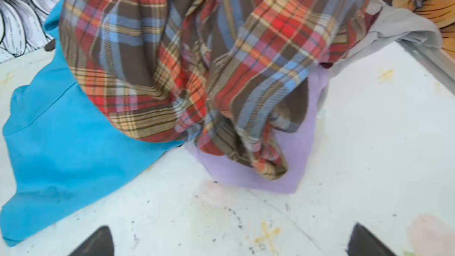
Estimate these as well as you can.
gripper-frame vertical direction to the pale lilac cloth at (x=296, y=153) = down
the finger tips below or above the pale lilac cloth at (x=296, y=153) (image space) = below
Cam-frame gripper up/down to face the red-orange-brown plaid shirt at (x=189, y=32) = up
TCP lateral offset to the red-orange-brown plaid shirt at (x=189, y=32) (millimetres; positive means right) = -34
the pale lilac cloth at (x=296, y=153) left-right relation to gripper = right
